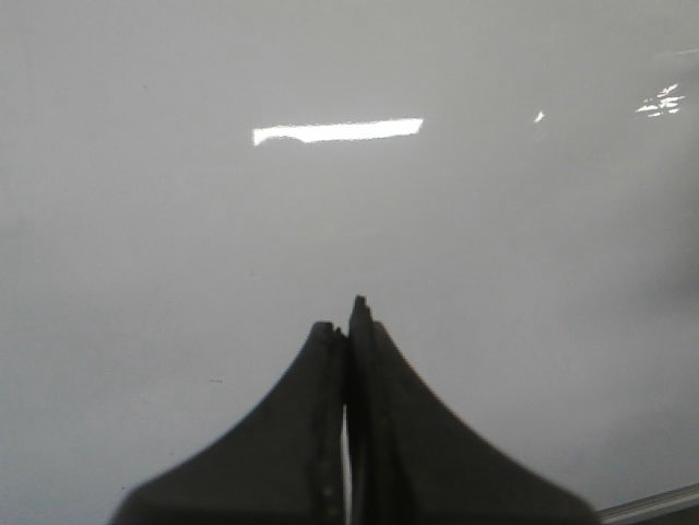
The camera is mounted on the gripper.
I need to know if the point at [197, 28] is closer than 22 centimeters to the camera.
no
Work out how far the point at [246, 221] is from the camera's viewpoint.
33.5 centimeters
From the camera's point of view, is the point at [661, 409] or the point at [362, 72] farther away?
the point at [661, 409]
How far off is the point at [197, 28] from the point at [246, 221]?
11.6 centimeters
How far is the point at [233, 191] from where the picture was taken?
33.1 centimeters
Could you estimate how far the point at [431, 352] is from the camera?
37.3 centimeters
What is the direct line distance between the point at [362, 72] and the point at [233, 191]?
11.1 centimeters
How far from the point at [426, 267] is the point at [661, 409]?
23.0 centimeters
